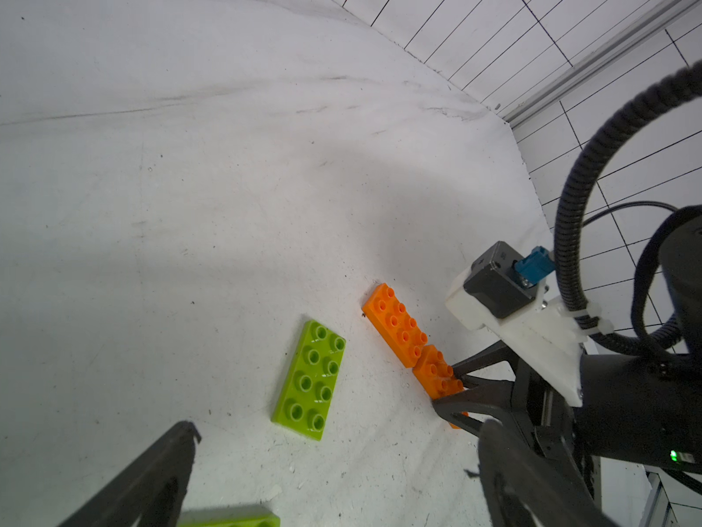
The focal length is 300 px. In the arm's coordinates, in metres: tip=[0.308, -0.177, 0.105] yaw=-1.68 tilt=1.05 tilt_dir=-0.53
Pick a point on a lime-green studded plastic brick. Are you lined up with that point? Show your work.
Lime-green studded plastic brick: pixel (302, 407)
Going straight down, the gripper lands at: (228, 425)
Gap right in the image: about 0.039 m
Gap up in the image: about 0.009 m
Image right, in the arm's axes = (cos(yaw), sin(yaw)) = (cos(-1.68), sin(-1.68)) = (-0.109, -0.994)
Image up, in the arm's axes = (-sin(yaw), cos(yaw)) = (0.994, -0.109)
Move = gap right * image right + gap up * image up = 0.039 * (-0.109, -0.994) + 0.009 * (0.994, -0.109) = (0.005, -0.040) m
Target = tip + move = (0.308, -0.177) + (0.005, -0.040) = (0.313, -0.217) m
Length of the move = sqrt(0.005^2 + (-0.040)^2) = 0.040 m
Lined up (within 0.02 m)? 0.040 >= 0.02, so no
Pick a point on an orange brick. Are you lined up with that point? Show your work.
Orange brick: pixel (396, 326)
Going straight down, the gripper lands at: (228, 425)
Gap right in the image: about 0.126 m
Gap up in the image: about 0.066 m
Image right, in the arm's axes = (cos(yaw), sin(yaw)) = (cos(-1.68), sin(-1.68)) = (-0.109, -0.994)
Image up, in the arm's axes = (-sin(yaw), cos(yaw)) = (0.994, -0.109)
Move = gap right * image right + gap up * image up = 0.126 * (-0.109, -0.994) + 0.066 * (0.994, -0.109) = (0.052, -0.132) m
Target = tip + move = (0.308, -0.177) + (0.052, -0.132) = (0.360, -0.309) m
Length of the move = sqrt(0.052^2 + (-0.132)^2) = 0.142 m
Lined up (within 0.02 m)? 0.142 >= 0.02, so no
